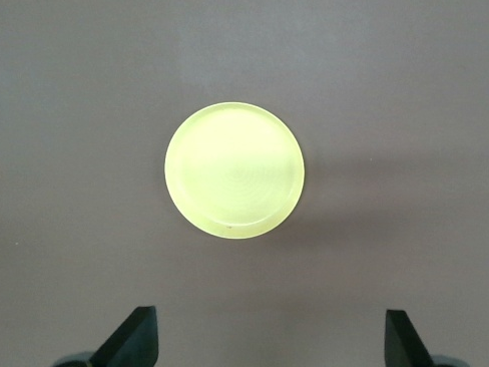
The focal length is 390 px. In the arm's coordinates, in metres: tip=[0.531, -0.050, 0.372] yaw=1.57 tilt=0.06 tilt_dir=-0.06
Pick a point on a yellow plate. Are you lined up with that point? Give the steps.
Yellow plate: at (234, 170)
Spot straight below the gripper: (290, 172)
Error right in the image ~ -0.075 m
Error up in the image ~ 0.002 m
Image right, in the arm's axes = (cos(yaw), sin(yaw)) = (cos(1.57), sin(1.57)) = (0.001, 1.000)
Image up, in the arm's axes = (-sin(yaw), cos(yaw)) = (-1.000, 0.001)
Move = error right * image right + error up * image up = -0.075 * (0.001, 1.000) + 0.002 * (-1.000, 0.001) = (-0.002, -0.075) m
Goal = tip + move = (0.531, -0.050) + (-0.002, -0.075) = (0.529, -0.125) m
Distance to move = sqrt((-0.002)**2 + (-0.075)**2) = 0.075 m
Lined up (within 0.02 m)? 0.075 >= 0.02, so no
